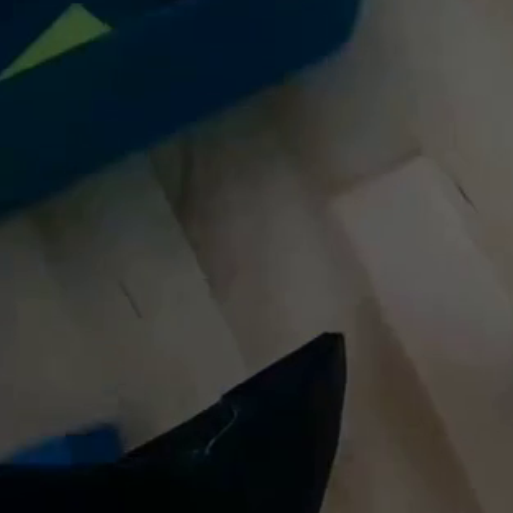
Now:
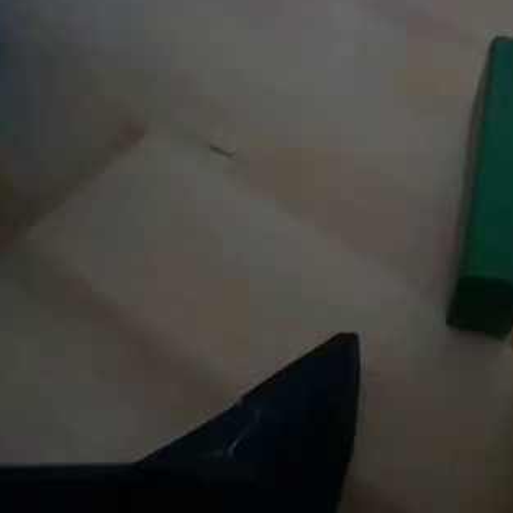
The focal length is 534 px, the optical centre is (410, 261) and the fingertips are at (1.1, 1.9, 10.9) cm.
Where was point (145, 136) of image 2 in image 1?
[420, 157]
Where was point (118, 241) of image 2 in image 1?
[381, 234]
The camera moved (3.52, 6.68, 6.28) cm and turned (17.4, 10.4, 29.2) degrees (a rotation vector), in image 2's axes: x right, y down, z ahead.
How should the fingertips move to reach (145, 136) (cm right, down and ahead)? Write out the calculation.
In image 1: (420, 157)
Lens distortion: small
Corrected for the turn = (420, 157) rotated by (-17.4, -10.4, -29.2) degrees = (314, 347)
Disparity in y = 347 - 136 = 211 px
Pixels from centre = 347 - 261 = 86 px
Depth = (focal length * move down - pixels from centre * move ahead) / disparity = (534 * 6.68 - 86 * 6.28) / 211 = (3567.12 - 540.08) / 211 = 3027.04 / 211 = 14.3 cm
Right of the camera = (x - centre x) * depth / focal length = (145 - 410) * 14.3 / 534 = -7.1 cm
Down from the camera = (y - centre y) * depth / focal length = (136 - 261) * 14.3 / 534 = -3.3 cm
Offset = (right, down, depth) - fingertips = (-7.1, -3.3, 14.3) - (1.1, 1.9, 10.9) = (-8.2, -5.2, 3.4) cm
If I closed now, would that point be between the fingertips? no
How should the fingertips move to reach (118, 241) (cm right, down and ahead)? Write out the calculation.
In image 1: (381, 234)
Lens distortion: small
Corrected for the turn = (381, 234) rotated by (-17.4, -10.4, -29.2) degrees = (315, 439)
Disparity in y = 439 - 241 = 198 px
Pixels from centre = 439 - 261 = 178 px
Depth = (focal length * move down - pixels from centre * move ahead) / disparity = (534 * 6.68 - 178 * 6.28) / 198 = (3567.12 - 1117.84) / 198 = 2449.28 / 198 = 12.4 cm
Right of the camera = (x - centre x) * depth / focal length = (118 - 410) * 12.4 / 534 = -6.8 cm
Down from the camera = (y - centre y) * depth / focal length = (241 - 261) * 12.4 / 534 = -0.5 cm
Offset = (right, down, depth) - fingertips = (-6.8, -0.5, 12.4) - (1.1, 1.9, 10.9) = (-7.9, -2.4, 1.5) cm
If I closed now, would that point be between the fingertips? no
